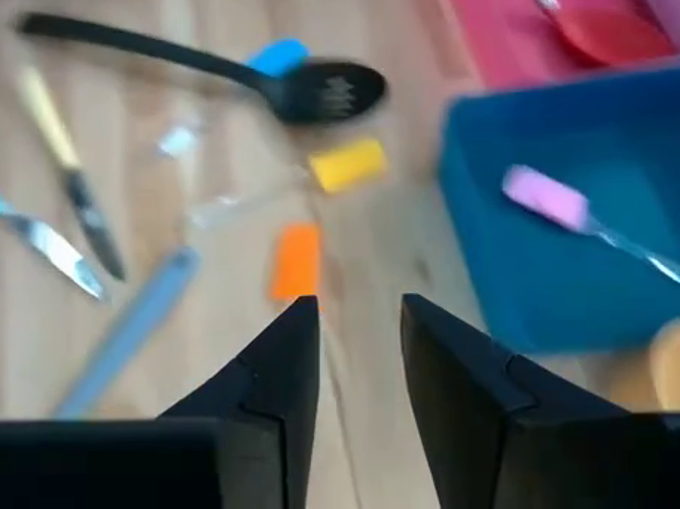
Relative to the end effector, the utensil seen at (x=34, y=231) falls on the left.
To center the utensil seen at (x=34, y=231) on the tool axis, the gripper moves 23.0 centimeters to the left and 6.9 centimeters down.
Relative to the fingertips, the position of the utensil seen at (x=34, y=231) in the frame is higher.
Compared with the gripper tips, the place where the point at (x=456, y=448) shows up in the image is lower.
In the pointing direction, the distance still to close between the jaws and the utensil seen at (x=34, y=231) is 24.8 centimeters.
